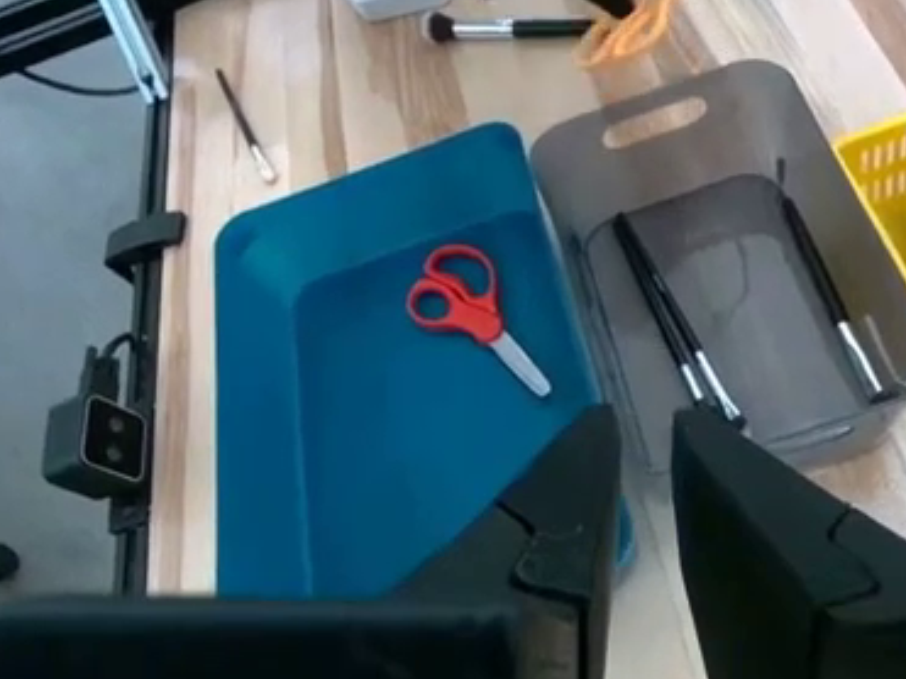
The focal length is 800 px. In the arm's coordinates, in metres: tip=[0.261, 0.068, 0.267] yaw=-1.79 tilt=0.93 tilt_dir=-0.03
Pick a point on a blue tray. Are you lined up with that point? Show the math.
Blue tray: pixel (384, 428)
Spot straight below the gripper: (752, 673)
Offset right in the picture: about -0.188 m
Offset up in the picture: about 0.130 m
Picture right, in the arm's axes = (cos(yaw), sin(yaw)) = (cos(-1.79), sin(-1.79)) = (-0.217, -0.976)
Picture up, in the arm's axes = (-sin(yaw), cos(yaw)) = (0.976, -0.217)
Move = offset right * picture right + offset up * picture up = -0.188 * (-0.217, -0.976) + 0.130 * (0.976, -0.217) = (0.168, 0.155) m
Goal = tip + move = (0.261, 0.068) + (0.168, 0.155) = (0.429, 0.223) m
Distance to move = sqrt(0.168^2 + 0.155^2) = 0.229 m
Lined up (within 0.02 m)? 0.229 >= 0.02, so no
